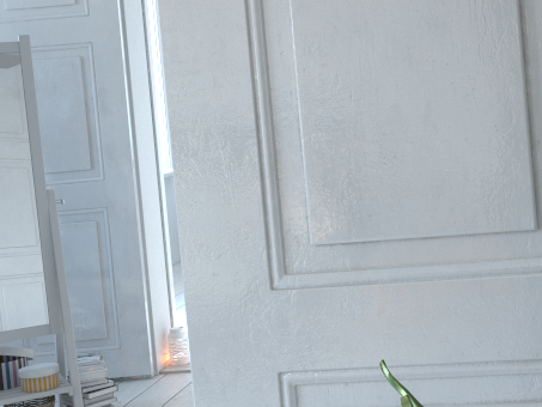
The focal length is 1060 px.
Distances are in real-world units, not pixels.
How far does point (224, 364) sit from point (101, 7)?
11.2 ft

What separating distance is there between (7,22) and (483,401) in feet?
12.3

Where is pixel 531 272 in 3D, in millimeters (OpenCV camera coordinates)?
(340, 91, 1366)

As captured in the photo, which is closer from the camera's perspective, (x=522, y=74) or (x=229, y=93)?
(x=522, y=74)

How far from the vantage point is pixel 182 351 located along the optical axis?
494 centimetres

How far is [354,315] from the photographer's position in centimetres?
143

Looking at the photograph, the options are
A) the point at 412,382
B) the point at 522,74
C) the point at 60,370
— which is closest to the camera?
the point at 522,74

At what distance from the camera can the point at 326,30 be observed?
55.0 inches

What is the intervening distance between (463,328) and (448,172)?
207mm

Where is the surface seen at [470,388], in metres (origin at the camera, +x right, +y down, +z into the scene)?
(0.27, 0.25, 1.41)

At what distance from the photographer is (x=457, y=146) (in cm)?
137

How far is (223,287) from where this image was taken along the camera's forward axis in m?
1.47

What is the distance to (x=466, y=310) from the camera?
54.7 inches

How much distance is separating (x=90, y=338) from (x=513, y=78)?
3.71 meters

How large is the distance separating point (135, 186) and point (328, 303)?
3.39 meters

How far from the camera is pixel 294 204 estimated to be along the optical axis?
144cm

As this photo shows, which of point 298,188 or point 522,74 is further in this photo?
point 298,188

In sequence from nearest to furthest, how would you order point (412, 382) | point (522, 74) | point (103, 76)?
1. point (522, 74)
2. point (412, 382)
3. point (103, 76)

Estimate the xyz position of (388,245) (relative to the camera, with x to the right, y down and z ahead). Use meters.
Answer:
(0.16, 0.06, 1.41)

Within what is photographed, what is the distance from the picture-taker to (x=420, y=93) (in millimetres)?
1375

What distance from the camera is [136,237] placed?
475 cm

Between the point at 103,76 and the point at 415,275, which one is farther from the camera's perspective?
the point at 103,76

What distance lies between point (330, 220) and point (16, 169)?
2911 mm
